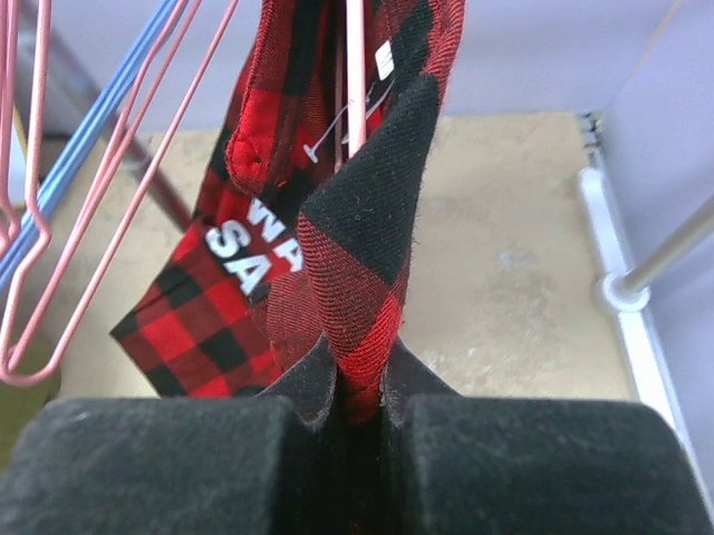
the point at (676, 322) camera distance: 559 millimetres
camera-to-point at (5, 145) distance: 206 millimetres
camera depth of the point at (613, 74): 635 millimetres
